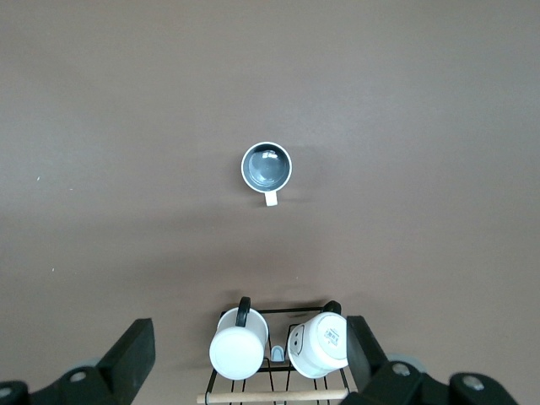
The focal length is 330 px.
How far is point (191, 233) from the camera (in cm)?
64.3
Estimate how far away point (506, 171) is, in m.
0.611
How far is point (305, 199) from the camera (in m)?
0.628
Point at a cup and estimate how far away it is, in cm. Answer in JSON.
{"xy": [267, 164], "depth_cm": 61.2}
